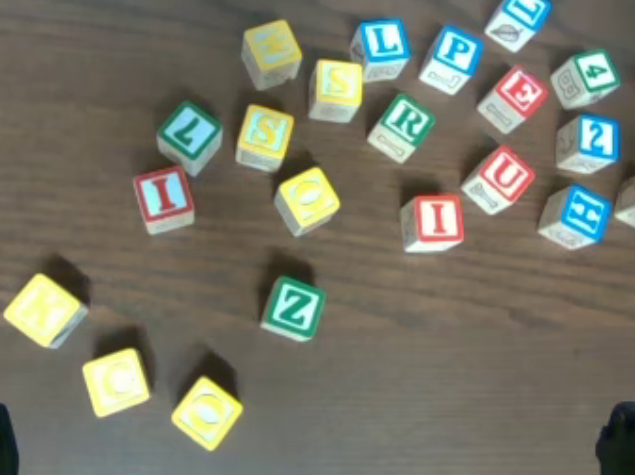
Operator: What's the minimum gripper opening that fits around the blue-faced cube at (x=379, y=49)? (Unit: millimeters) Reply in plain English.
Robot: Roughly 38 mm.
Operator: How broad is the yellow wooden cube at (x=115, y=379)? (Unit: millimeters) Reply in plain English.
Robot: Just about 30 mm.
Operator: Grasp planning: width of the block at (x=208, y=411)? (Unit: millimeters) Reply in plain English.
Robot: The block at (x=208, y=411): about 30 mm.
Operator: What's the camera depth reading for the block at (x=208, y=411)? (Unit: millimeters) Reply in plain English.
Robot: Depth: 339 mm.
